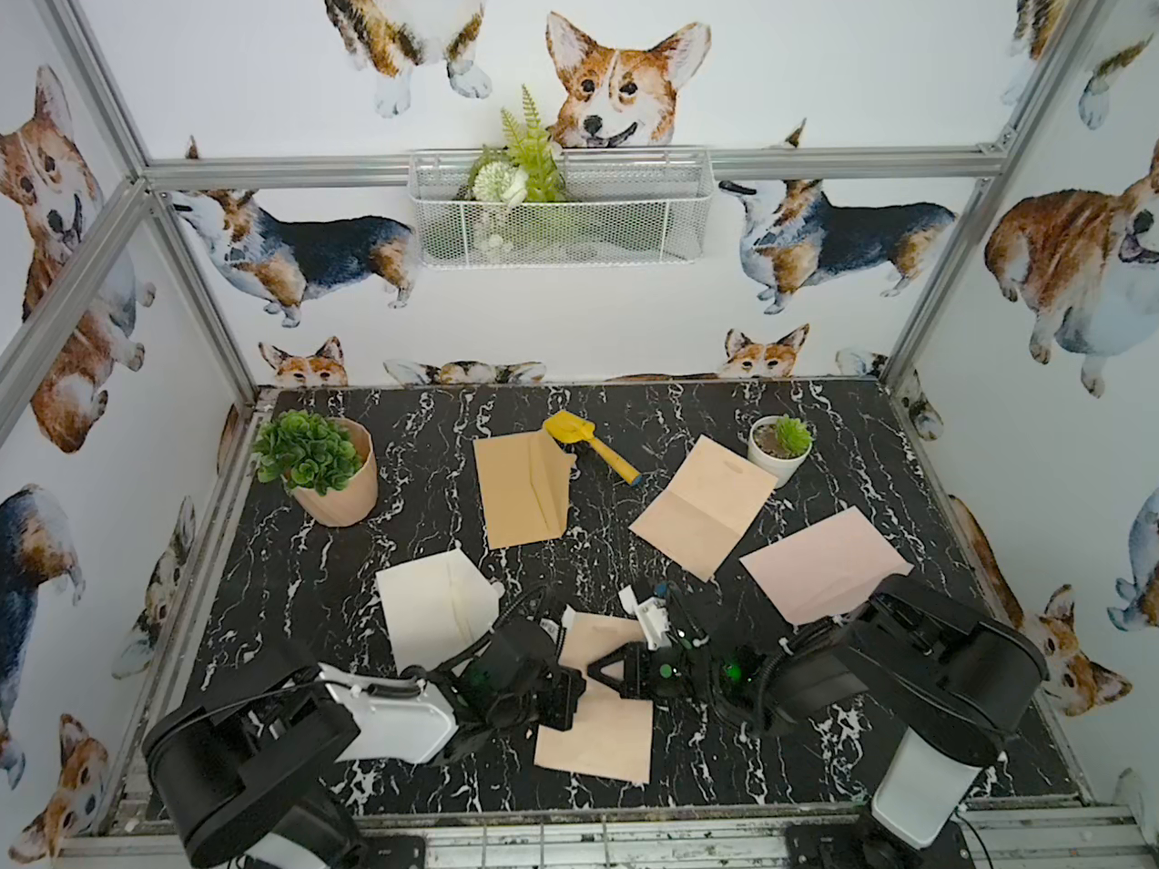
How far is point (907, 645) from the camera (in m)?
0.559
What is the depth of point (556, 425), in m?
1.168
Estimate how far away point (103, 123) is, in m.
0.864
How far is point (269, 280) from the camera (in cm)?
109.5
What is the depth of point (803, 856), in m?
0.759
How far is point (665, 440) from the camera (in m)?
1.166
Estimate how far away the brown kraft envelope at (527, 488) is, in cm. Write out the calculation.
Edges: (481, 494), (573, 481)
Physical span ≈ 14.8 cm
Span in the image = sqrt((573 - 481)^2 + (494 - 481)^2) = 93 px
Focal length ≈ 680 px
Distance from the camera = focal length * physical span / span in the image = 680 * 14.8 / 93 = 108.2 cm
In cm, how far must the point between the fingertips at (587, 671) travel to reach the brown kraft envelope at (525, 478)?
33.2
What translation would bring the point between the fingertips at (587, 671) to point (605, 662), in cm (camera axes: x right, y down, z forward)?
2.2, -1.9, -2.3
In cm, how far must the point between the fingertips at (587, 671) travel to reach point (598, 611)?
9.0
